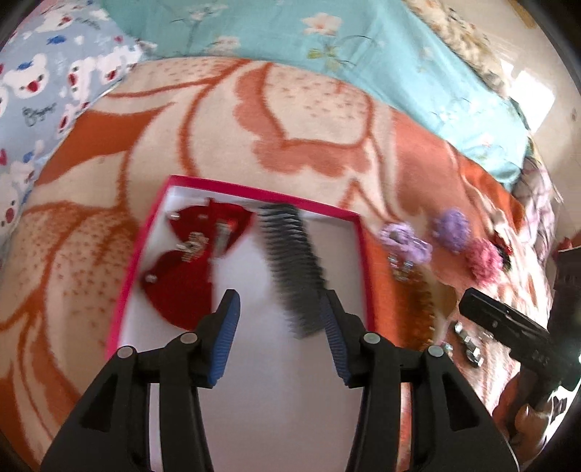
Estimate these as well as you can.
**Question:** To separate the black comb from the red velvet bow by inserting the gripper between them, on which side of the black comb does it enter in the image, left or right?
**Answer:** Left.

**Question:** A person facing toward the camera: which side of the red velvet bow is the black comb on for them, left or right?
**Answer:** Left.

